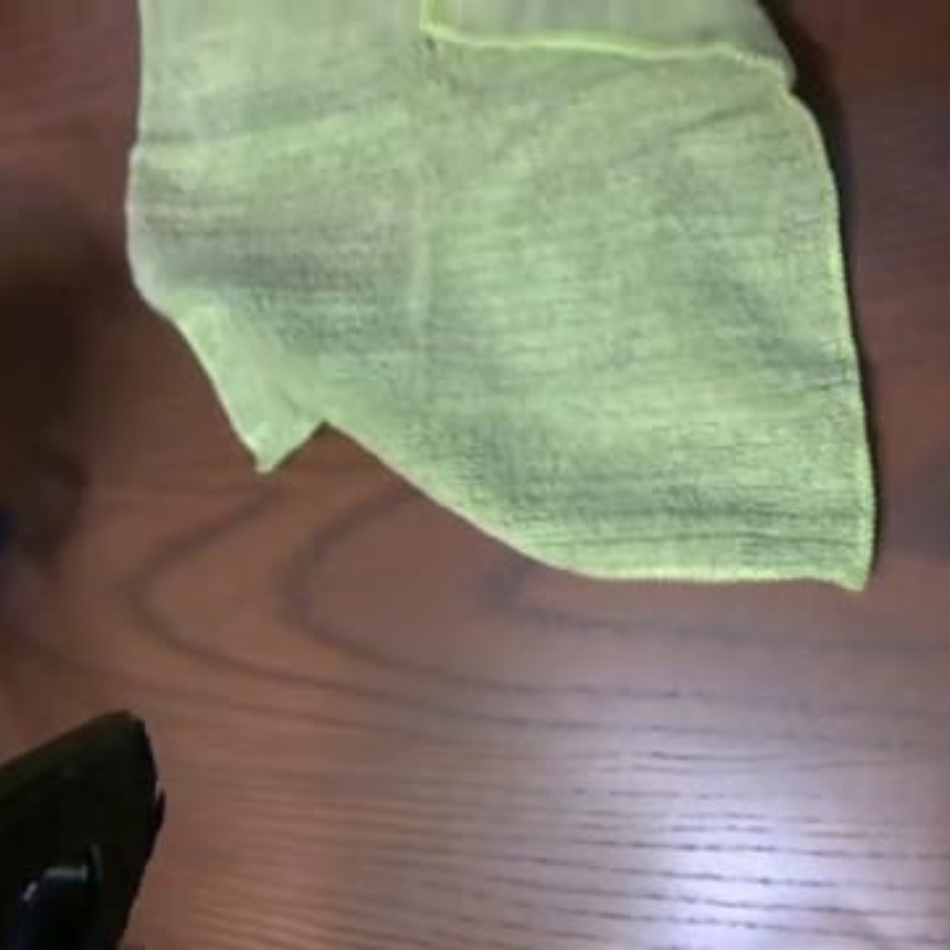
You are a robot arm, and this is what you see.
Does reaching the green cloth @ (489,249) mean moving the hand left or right? Format: JSON

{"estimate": "left"}

Am I supposed to move up or down in my camera frame to point at the green cloth @ (489,249)? Format: JSON

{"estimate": "up"}

What is the distance between the camera and the green cloth @ (489,249), in cm? Format: JSON

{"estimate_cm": 30.4}

